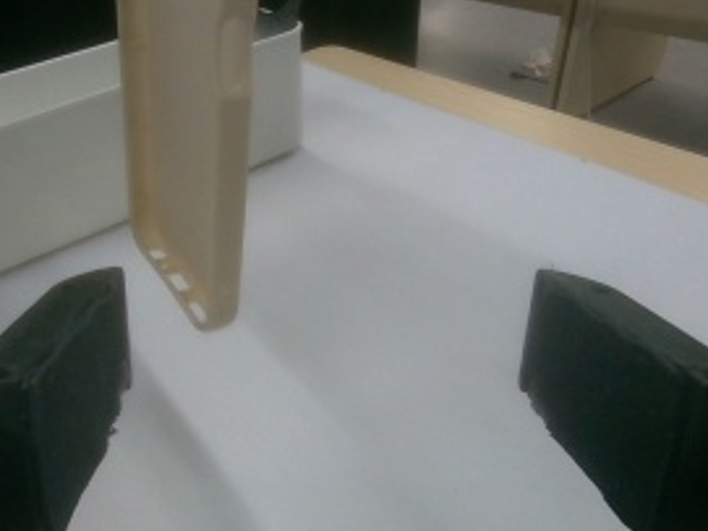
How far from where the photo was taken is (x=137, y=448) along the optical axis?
0.798 feet

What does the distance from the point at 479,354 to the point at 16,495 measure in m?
0.244

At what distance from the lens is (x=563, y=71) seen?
1803mm

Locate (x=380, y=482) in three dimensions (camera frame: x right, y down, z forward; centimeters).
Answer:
(1.0, 8.8, 23.3)

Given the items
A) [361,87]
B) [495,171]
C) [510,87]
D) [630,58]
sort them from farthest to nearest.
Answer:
[510,87] → [630,58] → [361,87] → [495,171]

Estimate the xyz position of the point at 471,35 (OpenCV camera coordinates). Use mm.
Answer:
(518, -1039, 2647)

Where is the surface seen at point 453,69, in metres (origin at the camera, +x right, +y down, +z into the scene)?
(0.392, -0.796, 2.375)

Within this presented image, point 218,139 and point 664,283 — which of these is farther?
point 664,283

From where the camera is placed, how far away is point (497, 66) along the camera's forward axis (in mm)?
2356

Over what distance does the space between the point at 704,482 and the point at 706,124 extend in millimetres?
2159

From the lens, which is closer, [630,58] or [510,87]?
[630,58]

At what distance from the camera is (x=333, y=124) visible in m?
0.481

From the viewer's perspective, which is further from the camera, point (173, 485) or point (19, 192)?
point (19, 192)

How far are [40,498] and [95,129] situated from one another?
31.2cm

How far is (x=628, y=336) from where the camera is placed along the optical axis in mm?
77

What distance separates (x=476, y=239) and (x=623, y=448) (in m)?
0.284

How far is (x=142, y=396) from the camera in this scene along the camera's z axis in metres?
0.266

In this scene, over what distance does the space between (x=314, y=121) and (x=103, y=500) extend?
349 mm

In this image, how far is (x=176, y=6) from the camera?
0.551ft

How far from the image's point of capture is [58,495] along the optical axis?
0.222 feet

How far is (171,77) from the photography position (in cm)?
18.2

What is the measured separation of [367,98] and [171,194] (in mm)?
345

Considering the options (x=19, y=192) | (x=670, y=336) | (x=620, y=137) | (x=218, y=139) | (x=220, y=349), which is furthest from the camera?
(x=620, y=137)
